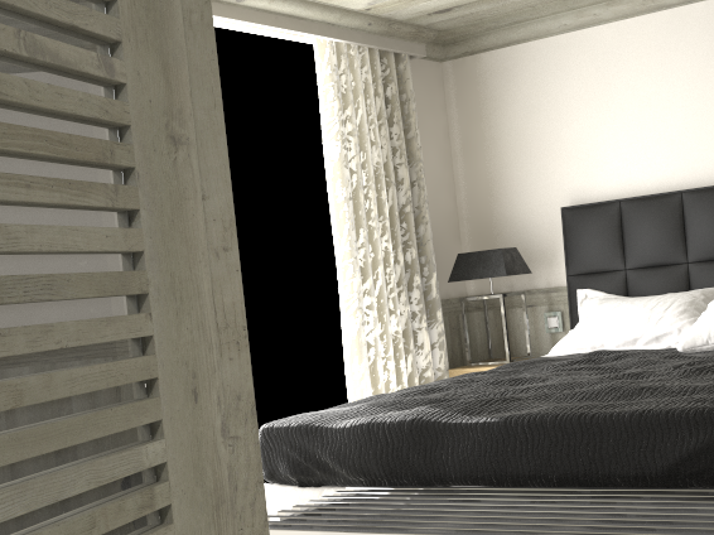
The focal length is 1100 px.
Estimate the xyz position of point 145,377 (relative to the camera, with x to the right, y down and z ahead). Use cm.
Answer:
(-31, 17, 176)

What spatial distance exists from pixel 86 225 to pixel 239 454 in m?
0.55

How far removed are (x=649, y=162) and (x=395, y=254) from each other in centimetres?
159

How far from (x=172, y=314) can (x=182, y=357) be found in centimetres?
7

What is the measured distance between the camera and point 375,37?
6.42 m

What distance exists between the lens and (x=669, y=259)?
615 centimetres

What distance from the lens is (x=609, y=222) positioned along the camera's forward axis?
21.0 feet

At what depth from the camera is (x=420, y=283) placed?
6593 mm

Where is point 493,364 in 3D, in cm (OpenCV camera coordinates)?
(82, 58, 657)

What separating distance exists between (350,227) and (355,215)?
13 cm

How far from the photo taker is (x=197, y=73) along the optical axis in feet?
6.69

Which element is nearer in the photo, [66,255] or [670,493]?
[66,255]

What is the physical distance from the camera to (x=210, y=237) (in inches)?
79.7

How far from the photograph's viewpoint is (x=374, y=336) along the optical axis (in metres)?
6.28

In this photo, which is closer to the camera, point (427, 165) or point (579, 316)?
point (579, 316)

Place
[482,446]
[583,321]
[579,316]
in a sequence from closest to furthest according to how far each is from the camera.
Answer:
[482,446]
[583,321]
[579,316]

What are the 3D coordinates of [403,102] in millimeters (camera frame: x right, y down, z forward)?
(282, -993, 6687)

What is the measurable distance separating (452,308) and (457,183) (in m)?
0.83

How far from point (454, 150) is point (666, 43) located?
5.32 feet

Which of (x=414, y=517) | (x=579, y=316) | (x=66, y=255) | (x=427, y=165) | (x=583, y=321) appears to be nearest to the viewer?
(x=66, y=255)

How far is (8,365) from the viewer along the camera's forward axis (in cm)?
150

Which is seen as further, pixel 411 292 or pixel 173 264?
pixel 411 292

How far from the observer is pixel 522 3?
20.4 ft
